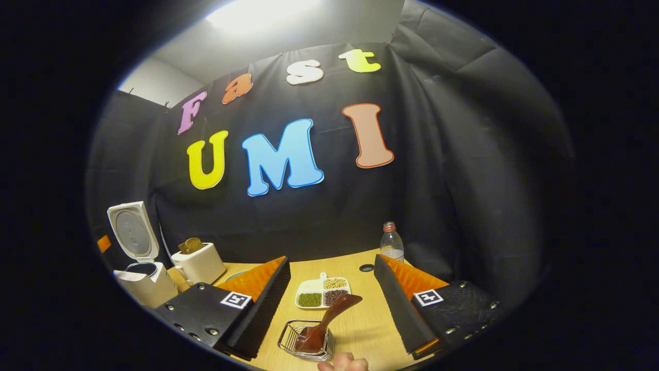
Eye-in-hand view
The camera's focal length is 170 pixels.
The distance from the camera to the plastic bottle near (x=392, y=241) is 35.6 centimetres.
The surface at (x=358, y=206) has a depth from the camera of 61.9 centimetres.
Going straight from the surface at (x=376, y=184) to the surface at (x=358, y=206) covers 11.7 centimetres.
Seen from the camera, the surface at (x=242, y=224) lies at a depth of 64.6 centimetres.
